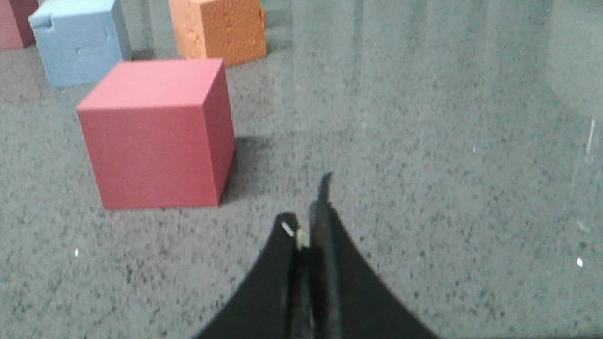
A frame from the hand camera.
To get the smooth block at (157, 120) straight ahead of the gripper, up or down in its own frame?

down

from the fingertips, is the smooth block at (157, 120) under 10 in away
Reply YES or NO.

YES

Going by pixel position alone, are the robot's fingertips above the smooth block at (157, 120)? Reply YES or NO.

NO

